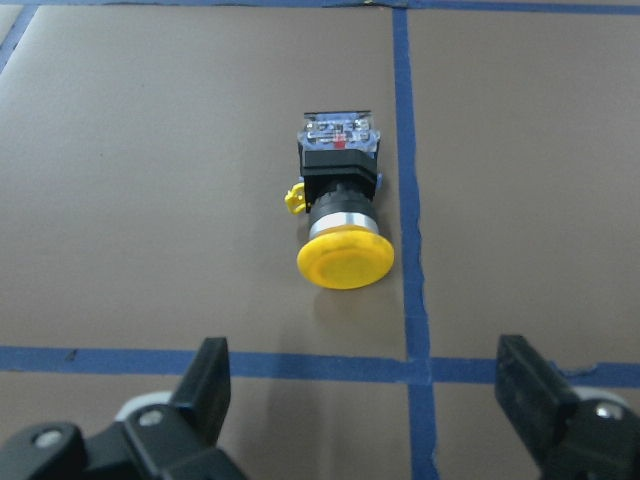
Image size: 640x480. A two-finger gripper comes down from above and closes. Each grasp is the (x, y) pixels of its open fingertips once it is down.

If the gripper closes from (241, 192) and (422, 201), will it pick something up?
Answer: Yes

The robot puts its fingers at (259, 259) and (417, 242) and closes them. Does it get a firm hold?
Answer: Yes

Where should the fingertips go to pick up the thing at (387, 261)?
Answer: [[262, 210], [399, 204]]

